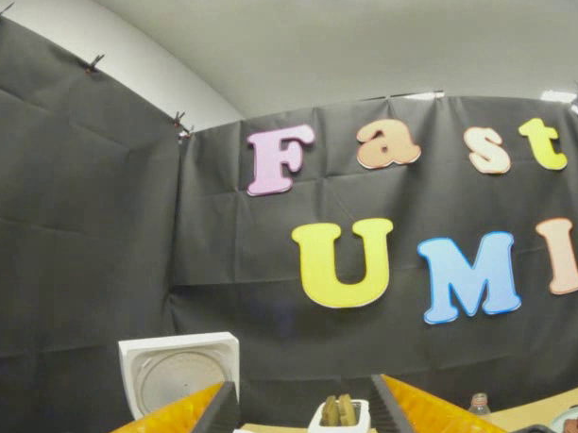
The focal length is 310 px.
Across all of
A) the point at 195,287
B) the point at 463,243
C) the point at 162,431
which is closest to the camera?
the point at 162,431

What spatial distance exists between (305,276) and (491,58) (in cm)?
284.6

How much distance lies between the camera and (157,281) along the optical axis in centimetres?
109.4

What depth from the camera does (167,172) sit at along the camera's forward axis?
132.7 centimetres

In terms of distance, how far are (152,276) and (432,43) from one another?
9.731 feet

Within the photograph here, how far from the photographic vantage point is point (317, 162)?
1183 millimetres

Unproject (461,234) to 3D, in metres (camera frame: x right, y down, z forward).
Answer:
(0.578, 0.054, 0.895)

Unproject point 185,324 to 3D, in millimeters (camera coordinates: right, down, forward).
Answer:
(-414, 476, 1067)

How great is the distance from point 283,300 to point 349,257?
0.284 metres

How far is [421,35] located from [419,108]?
68.85 inches

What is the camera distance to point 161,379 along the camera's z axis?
436 millimetres

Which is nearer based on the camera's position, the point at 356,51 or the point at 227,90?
the point at 356,51

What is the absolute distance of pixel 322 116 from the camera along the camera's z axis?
50.66 inches

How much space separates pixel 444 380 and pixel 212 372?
0.711m

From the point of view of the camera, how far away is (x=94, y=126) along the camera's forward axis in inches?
36.67

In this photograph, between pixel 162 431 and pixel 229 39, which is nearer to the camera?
pixel 162 431

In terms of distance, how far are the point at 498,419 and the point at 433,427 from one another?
0.920 meters

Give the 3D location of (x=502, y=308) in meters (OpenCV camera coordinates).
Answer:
(0.693, 0.314, 0.751)

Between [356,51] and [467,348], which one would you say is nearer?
[467,348]

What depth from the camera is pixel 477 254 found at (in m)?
0.850

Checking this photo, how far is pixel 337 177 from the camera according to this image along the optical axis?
1128mm

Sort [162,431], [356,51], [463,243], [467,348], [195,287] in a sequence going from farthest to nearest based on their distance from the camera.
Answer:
[356,51] > [195,287] > [463,243] > [467,348] > [162,431]

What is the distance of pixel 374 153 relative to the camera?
1.134m
